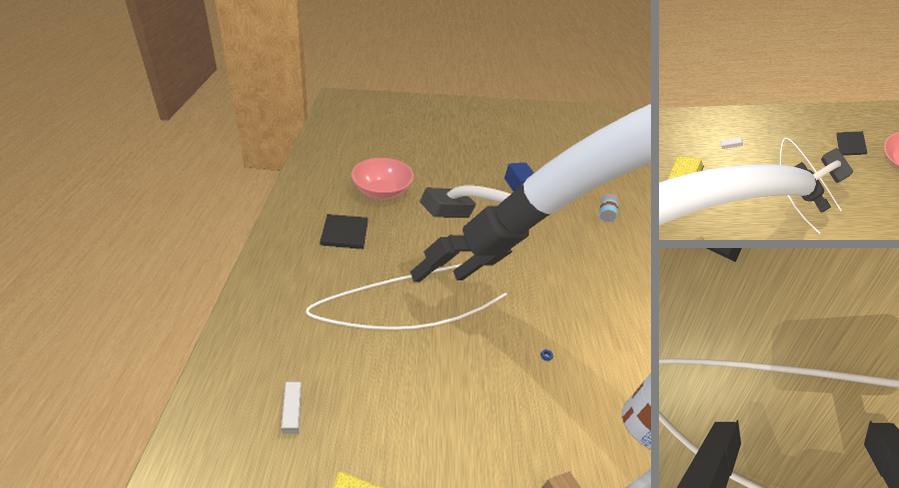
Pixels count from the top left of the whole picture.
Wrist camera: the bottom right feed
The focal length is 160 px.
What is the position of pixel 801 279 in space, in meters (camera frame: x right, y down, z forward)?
(0.016, -0.061, 0.113)

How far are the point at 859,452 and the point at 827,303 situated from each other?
9.8 cm

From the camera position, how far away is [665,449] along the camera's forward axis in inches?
6.51

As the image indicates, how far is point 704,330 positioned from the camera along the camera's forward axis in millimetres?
144

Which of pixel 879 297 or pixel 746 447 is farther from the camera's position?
pixel 746 447

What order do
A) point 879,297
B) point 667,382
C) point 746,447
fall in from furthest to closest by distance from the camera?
point 667,382
point 746,447
point 879,297

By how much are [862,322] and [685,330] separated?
0.146 m

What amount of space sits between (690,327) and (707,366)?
39 mm

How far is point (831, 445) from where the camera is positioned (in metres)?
0.108

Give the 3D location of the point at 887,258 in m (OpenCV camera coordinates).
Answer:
(0.064, -0.065, 0.094)

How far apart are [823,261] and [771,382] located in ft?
0.295

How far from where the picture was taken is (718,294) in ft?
0.454

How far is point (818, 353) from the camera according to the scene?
0.109m

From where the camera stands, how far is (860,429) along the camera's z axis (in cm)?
10.1

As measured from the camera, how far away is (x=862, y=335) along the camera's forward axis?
0.099 m

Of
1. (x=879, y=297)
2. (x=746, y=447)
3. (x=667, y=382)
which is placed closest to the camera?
(x=879, y=297)

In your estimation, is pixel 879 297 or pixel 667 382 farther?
pixel 667 382

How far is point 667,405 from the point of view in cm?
16.3

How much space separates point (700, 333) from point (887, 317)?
14.2 cm

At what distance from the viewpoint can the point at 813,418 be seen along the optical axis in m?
0.112

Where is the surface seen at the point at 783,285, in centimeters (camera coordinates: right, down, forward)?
(0.3, -5.9, 11.8)
